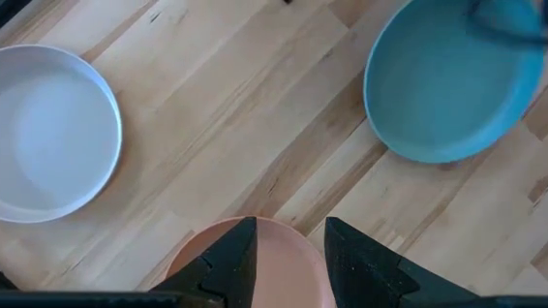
**Question:** Forward distance along the gripper's axis, fingertips to the white plate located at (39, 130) (centimetres)? Roughly is fine.
**Answer:** 24 centimetres.

**Question:** need to line the fingers up with the white plate, which way, left or right?
**Answer:** Left.

